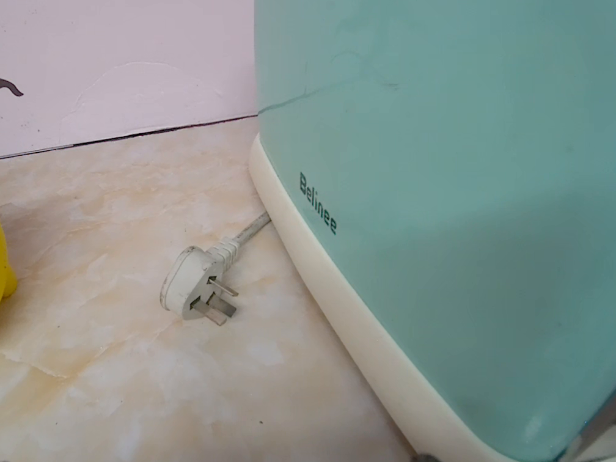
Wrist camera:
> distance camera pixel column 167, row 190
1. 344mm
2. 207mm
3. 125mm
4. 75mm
1. 344mm
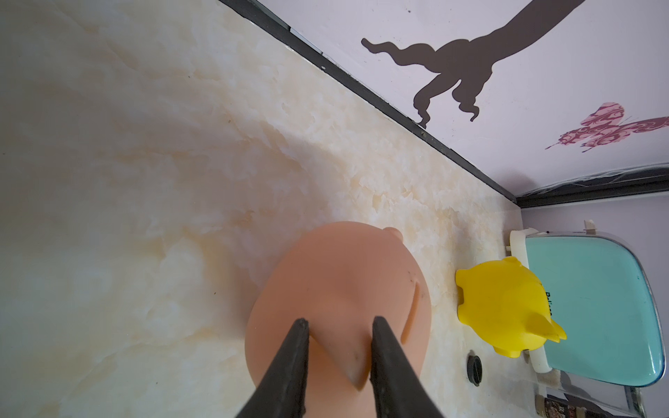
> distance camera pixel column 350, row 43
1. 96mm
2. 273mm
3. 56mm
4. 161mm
2. 273mm
